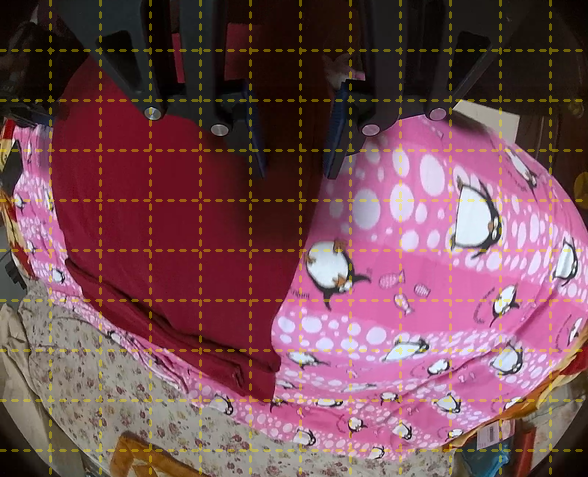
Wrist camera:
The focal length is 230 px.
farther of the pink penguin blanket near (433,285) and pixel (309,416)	Pixel (309,416)
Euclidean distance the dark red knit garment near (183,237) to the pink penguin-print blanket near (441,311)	221 mm
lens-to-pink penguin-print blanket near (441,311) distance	155 mm
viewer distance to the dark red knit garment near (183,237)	161 mm
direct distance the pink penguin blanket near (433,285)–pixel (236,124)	167 mm
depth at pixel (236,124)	76 mm
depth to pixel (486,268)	130 mm
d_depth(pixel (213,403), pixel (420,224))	204 mm
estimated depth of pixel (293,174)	127 mm
